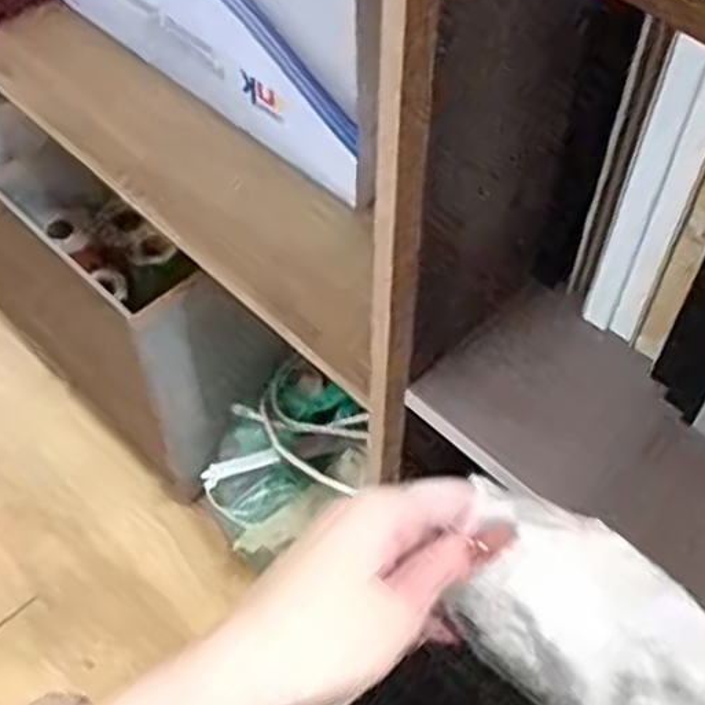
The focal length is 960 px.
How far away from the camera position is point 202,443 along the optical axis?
1070 mm

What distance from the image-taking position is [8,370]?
1315 mm

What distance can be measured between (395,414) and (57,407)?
0.746 meters

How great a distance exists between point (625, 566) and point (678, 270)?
0.903 feet

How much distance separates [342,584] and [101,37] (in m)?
0.813

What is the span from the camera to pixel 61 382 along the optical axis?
128.9 centimetres

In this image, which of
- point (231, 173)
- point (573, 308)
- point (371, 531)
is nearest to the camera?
point (371, 531)

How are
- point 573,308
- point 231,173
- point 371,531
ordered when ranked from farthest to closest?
point 231,173
point 573,308
point 371,531

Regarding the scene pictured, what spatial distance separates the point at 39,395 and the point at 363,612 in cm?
104.8

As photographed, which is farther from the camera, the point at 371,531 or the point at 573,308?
the point at 573,308

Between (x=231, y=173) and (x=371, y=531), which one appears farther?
(x=231, y=173)

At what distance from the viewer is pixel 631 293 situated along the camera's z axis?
2.075 ft

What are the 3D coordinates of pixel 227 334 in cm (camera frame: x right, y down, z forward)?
(-12.8, -2.0, 99.7)

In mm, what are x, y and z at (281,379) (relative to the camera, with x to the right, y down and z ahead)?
(-75, 28, 1027)

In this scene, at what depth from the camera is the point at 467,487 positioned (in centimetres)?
37.5

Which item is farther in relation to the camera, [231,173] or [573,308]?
[231,173]

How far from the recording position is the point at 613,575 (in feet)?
1.180

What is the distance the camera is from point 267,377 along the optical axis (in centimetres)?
104.7

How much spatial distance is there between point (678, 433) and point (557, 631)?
325mm

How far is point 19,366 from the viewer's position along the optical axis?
130.9cm

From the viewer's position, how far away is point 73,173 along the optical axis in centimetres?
105.1

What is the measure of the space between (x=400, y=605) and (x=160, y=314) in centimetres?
65.2

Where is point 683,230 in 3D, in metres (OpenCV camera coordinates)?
(0.198, -0.073, 0.565)
